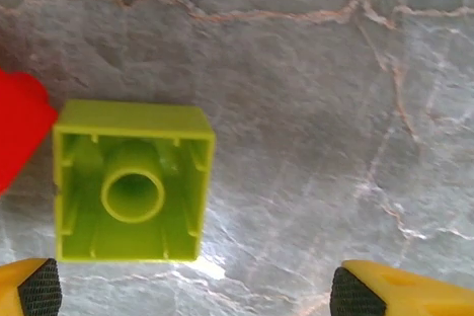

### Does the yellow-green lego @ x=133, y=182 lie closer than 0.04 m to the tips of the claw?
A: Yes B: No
A

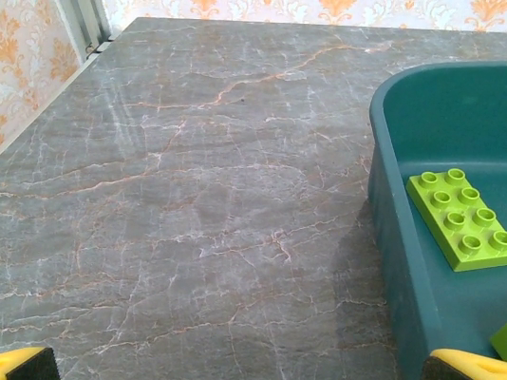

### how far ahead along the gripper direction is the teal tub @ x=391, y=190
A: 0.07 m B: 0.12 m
A

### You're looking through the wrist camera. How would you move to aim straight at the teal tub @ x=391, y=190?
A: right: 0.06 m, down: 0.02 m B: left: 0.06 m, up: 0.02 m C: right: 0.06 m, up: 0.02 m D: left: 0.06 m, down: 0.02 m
C

